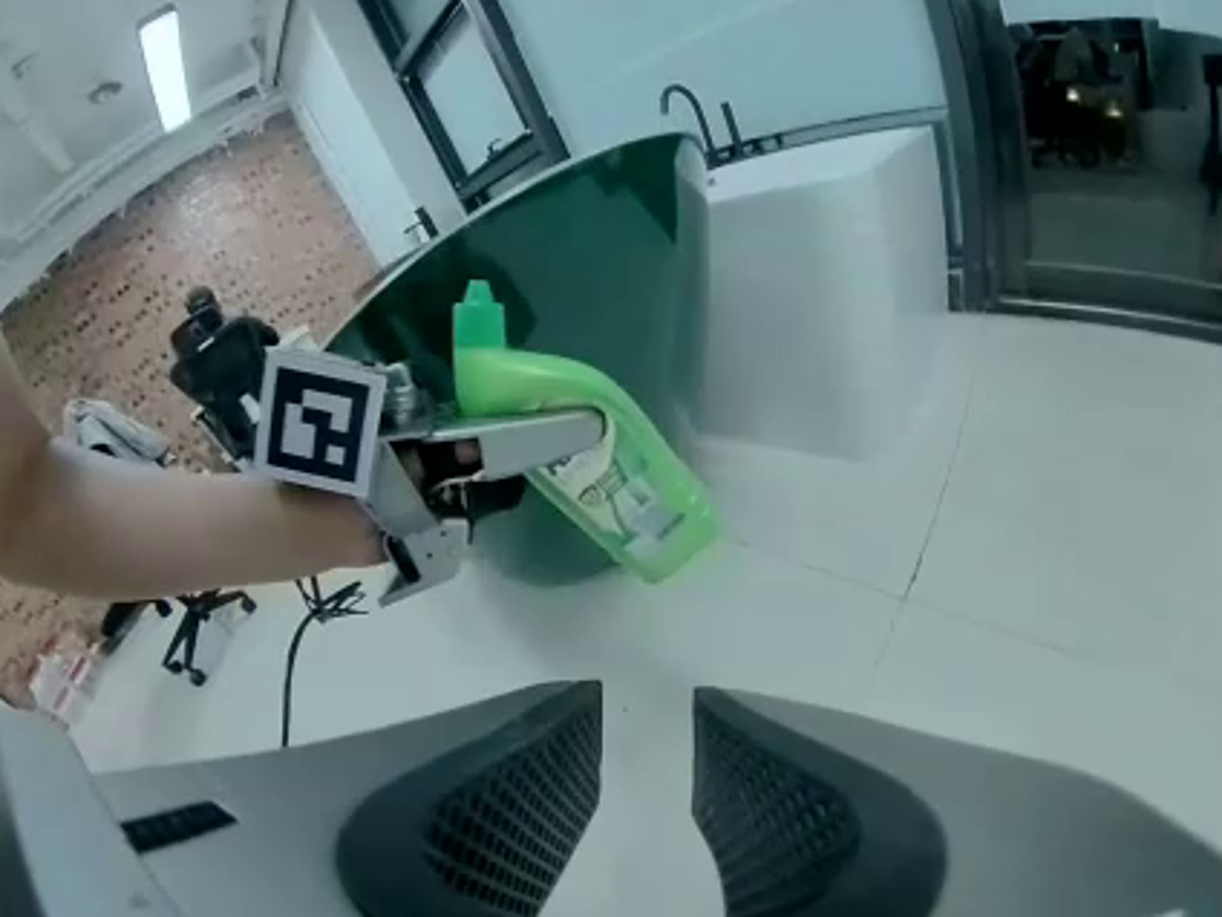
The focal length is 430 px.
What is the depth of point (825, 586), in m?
0.692
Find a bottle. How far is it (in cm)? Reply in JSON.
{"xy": [641, 506], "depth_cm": 28.8}
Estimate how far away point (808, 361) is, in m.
0.766
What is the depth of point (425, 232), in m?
1.693
